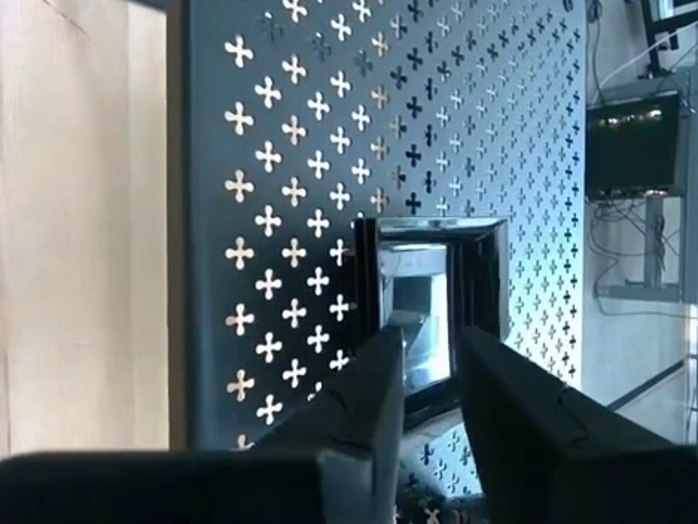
(1) Find the distance between the square plate at (x=429, y=316) and the camera.
Solution: approx. 15.7 centimetres
